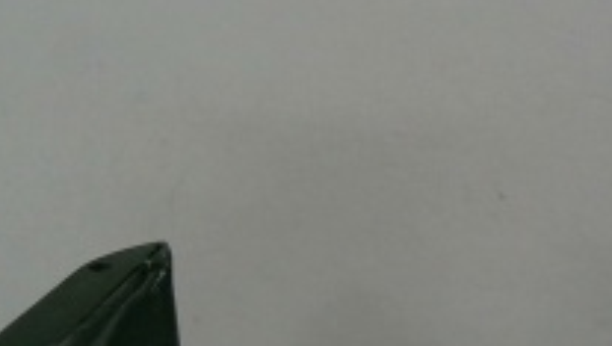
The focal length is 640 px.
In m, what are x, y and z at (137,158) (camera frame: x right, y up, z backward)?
(-0.040, 0.003, -0.163)

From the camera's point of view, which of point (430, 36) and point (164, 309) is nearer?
point (164, 309)

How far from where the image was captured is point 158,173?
16.0cm

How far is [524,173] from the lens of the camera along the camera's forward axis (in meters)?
0.152

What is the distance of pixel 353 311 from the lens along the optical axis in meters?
0.134

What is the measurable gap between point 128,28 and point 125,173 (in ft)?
0.170

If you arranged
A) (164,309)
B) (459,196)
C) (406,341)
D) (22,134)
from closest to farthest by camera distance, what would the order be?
1. (164,309)
2. (406,341)
3. (459,196)
4. (22,134)

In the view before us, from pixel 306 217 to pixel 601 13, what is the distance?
0.111 metres

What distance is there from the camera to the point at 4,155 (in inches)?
6.59

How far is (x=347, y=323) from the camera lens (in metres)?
0.132

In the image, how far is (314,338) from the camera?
0.429 ft

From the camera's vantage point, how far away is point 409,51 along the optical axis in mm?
180

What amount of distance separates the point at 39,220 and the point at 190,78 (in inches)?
2.08

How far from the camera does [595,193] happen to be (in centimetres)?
14.7

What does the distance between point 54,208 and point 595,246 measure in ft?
0.409

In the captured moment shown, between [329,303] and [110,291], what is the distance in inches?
2.50

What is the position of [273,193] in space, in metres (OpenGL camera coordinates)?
(-0.007, -0.005, -0.154)

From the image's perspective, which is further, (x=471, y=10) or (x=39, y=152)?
(x=471, y=10)

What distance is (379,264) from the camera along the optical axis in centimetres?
14.0

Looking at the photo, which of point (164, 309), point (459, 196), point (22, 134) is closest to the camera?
point (164, 309)

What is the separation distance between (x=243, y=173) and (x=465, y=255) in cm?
5.6

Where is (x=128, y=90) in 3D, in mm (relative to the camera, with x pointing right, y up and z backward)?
(-45, 21, -178)

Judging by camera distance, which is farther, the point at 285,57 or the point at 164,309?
the point at 285,57
